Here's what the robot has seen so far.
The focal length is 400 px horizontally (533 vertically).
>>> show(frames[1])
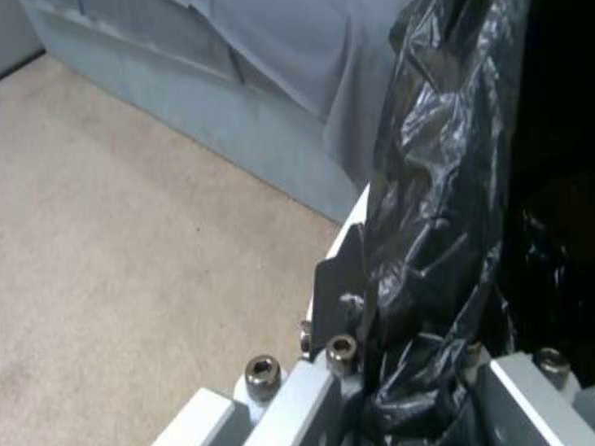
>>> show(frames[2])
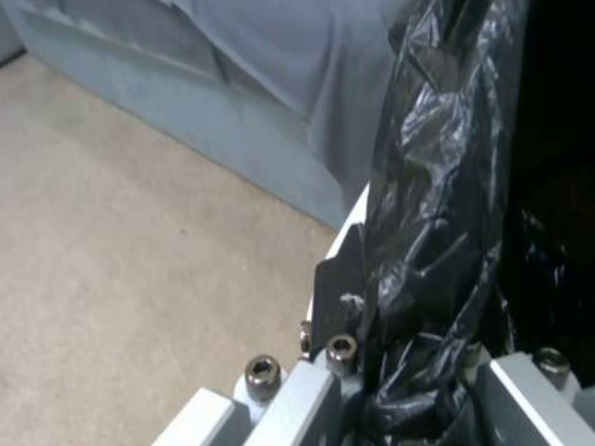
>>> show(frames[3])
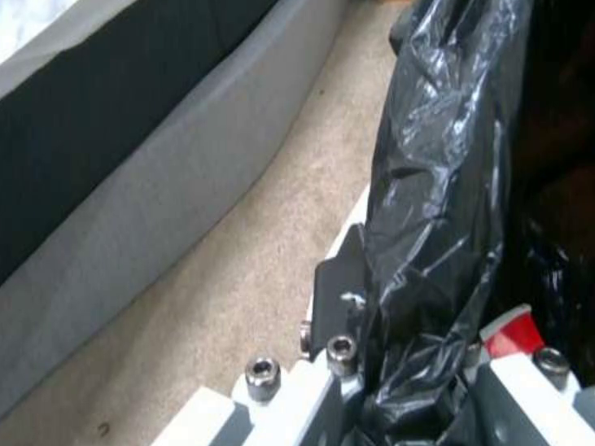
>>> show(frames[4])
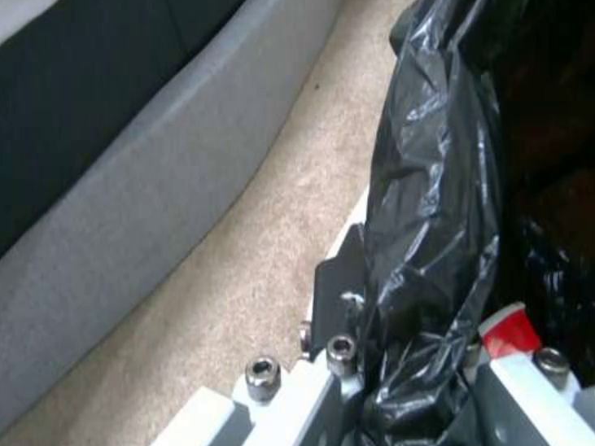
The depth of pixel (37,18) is 38.8 centimeters.
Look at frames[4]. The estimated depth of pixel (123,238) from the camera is 53.4 centimeters.
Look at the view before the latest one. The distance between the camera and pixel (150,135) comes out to 57.1 centimeters.
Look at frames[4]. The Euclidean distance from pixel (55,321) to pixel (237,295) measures 22.2 centimeters.
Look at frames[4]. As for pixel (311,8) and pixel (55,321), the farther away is pixel (311,8).
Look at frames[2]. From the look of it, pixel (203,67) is 64.0 centimeters from the camera.
